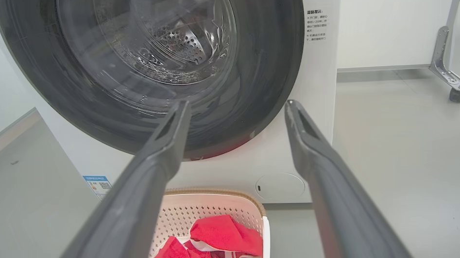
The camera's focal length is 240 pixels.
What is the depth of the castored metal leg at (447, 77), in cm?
93.5
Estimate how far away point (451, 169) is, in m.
0.61
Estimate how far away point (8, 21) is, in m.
0.36
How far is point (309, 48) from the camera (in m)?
0.37
